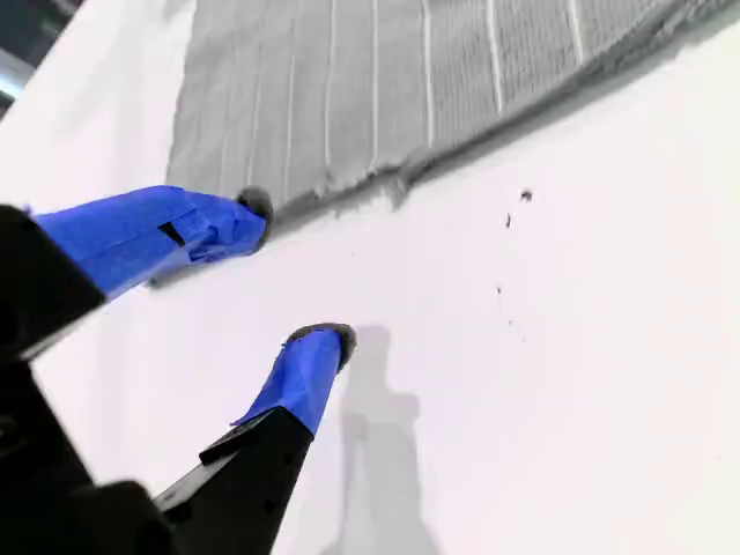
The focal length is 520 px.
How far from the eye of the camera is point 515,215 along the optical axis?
14.3 cm

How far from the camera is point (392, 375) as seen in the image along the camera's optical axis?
15.1 centimetres

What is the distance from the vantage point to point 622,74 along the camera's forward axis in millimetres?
136

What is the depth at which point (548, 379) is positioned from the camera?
12.6cm

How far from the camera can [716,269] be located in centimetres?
11.2

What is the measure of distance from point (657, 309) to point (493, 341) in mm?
39

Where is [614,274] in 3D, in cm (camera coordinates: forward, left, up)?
(12.4, -5.7, 0.0)

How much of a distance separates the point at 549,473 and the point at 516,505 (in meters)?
0.011

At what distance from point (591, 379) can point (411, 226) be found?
0.069 meters

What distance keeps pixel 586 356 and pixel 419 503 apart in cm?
5.7

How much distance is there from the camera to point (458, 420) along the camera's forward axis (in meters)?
0.136

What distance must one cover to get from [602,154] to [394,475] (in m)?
0.101

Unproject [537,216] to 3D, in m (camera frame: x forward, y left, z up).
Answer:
(0.140, -0.044, 0.016)

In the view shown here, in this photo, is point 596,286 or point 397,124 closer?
point 596,286

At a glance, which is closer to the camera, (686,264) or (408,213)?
(686,264)

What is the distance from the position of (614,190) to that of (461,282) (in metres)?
0.045

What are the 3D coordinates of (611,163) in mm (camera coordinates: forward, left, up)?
(133, -60, 29)

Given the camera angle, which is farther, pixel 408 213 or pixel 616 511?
pixel 408 213

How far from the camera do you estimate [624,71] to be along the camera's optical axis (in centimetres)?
13.5

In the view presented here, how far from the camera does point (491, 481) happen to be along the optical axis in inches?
5.01

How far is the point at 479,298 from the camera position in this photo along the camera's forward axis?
142 mm
